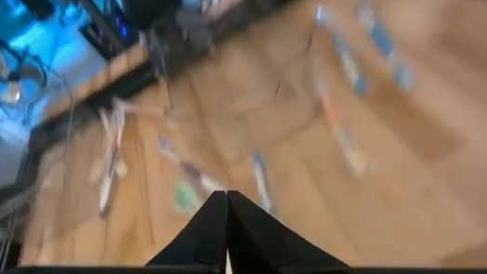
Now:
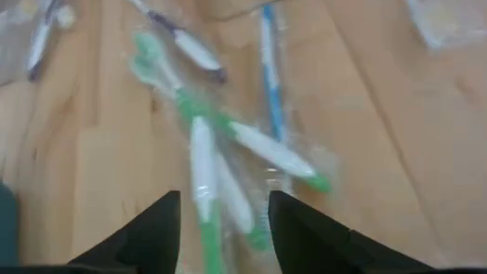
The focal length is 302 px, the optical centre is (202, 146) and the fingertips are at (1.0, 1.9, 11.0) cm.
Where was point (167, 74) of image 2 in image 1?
[197, 205]
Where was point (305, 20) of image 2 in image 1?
[281, 161]
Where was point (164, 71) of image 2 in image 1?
[194, 204]
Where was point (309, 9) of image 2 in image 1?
[283, 153]
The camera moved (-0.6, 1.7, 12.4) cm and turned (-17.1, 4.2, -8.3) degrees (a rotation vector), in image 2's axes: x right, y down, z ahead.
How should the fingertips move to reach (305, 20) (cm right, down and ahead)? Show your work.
Same point in image 1: (281, 161)
Lens distortion: small
Without the rotation = (281, 161) rotated by (17.1, -4.2, 8.3) degrees = (263, 80)
Parallax in y = 80 - 20 = 60 px
Pixels from centre = 80 - 146 = -66 px
Depth = (focal length × move down - pixels from centre × move ahead) / parallax = (302 × 1.7 - (-66) × 12.4) / 60 = (513.4 - (-818.4)) / 60 = 1331.8 / 60 = 22.2 cm
Right of the camera = (x - centre x) × depth / focal length = (305 - 202) × 22.2 / 302 = 7.6 cm
Down from the camera = (y - centre y) × depth / focal length = (20 - 146) × 22.2 / 302 = -9.3 cm
Offset = (right, down, depth) - fingertips = (7.6, -9.3, 22.2) - (1.0, 1.9, 11.0) = (6.6, -11.2, 11.2) cm
Between the fingers? no
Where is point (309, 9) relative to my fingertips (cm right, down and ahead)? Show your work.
Same point in image 1: (283, 153)
Lens distortion: small
Without the rotation = (283, 153) rotated by (17.1, -4.2, 8.3) degrees = (267, 72)
Parallax in y = 72 - 9 = 63 px
Pixels from centre = 72 - 146 = -74 px
Depth = (focal length × move down - pixels from centre × move ahead) / parallax = (302 × 1.7 - (-74) × 12.4) / 63 = (513.4 - (-917.6)) / 63 = 1431 / 63 = 22.7 cm
Right of the camera = (x - centre x) × depth / focal length = (309 - 202) × 22.7 / 302 = 8.0 cm
Down from the camera = (y - centre y) × depth / focal length = (9 - 146) × 22.7 / 302 = -10.3 cm
Offset = (right, down, depth) - fingertips = (8.0, -10.3, 22.7) - (1.0, 1.9, 11.0) = (7.0, -12.2, 11.7) cm
Between the fingers? no
